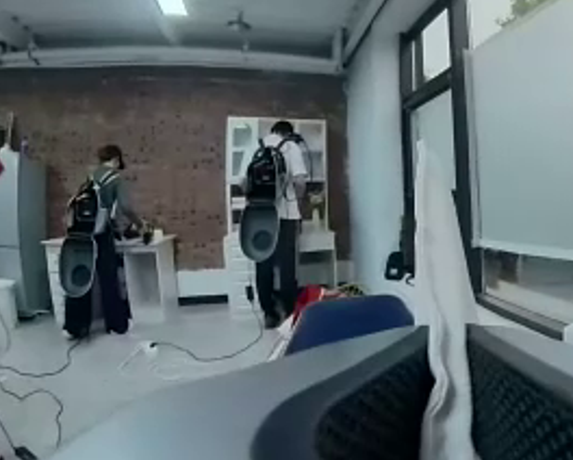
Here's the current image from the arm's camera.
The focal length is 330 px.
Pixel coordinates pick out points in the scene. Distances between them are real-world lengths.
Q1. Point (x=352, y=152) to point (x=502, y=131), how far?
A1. 224 centimeters or so.

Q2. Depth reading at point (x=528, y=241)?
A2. 142 centimeters.

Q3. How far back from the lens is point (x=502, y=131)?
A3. Looks like 153 centimeters.

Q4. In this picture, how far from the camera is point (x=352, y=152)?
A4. I'd estimate 370 centimeters.

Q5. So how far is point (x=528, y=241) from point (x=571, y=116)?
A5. Estimated: 73 centimeters.

